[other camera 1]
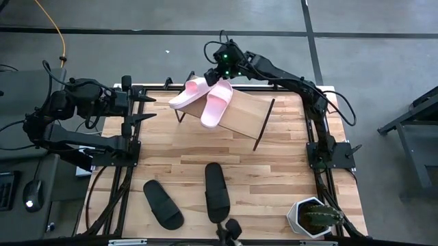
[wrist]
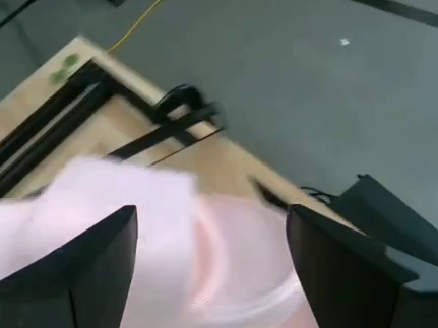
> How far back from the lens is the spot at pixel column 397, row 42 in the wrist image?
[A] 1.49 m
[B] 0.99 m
A
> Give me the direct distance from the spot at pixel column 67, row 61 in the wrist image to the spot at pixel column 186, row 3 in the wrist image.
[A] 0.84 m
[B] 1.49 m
B
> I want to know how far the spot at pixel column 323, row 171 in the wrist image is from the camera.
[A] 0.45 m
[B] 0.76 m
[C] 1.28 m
C
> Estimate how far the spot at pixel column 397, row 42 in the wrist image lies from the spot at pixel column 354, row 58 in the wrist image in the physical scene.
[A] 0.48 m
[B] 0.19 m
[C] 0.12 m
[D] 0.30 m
B
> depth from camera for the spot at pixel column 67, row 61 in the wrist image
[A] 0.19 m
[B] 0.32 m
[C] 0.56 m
C
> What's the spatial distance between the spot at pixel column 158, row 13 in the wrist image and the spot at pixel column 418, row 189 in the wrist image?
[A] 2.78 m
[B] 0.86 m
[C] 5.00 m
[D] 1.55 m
D
